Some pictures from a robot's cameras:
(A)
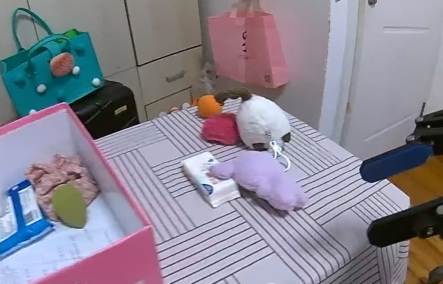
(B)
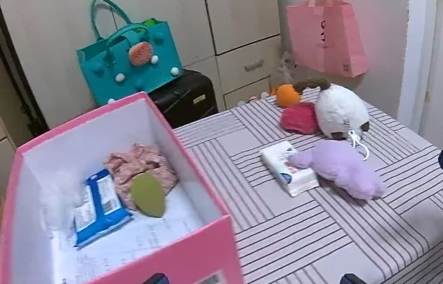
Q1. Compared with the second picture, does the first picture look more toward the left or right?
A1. right

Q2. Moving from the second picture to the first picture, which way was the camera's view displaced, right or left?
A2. right

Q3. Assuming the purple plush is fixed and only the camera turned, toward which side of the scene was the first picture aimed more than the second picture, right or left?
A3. right

